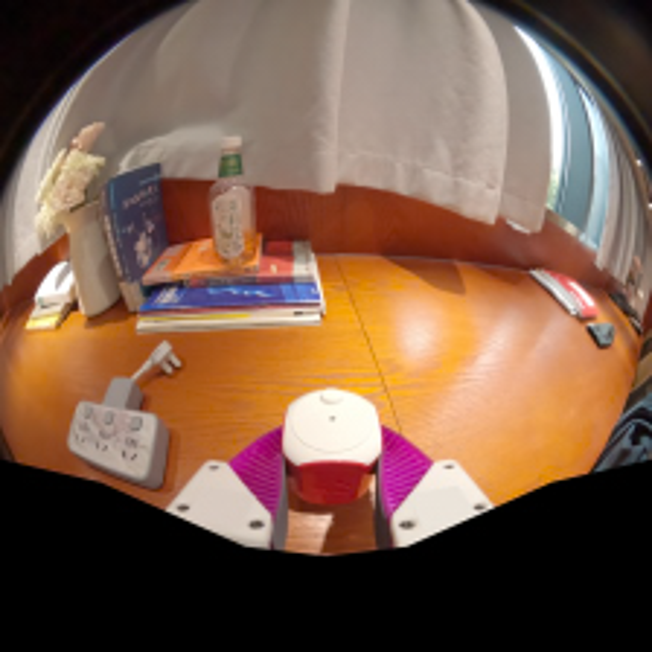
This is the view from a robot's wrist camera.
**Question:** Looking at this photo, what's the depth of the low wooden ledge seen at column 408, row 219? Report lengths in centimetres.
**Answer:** 50.1 centimetres

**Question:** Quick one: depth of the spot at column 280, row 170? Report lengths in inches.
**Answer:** 12.9 inches

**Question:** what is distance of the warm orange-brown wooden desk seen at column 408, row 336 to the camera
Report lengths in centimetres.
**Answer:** 34.9 centimetres

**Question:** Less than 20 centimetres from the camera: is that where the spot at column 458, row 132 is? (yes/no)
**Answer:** No

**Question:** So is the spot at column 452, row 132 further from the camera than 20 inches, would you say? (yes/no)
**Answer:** No

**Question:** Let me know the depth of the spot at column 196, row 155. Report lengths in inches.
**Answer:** 13.4 inches

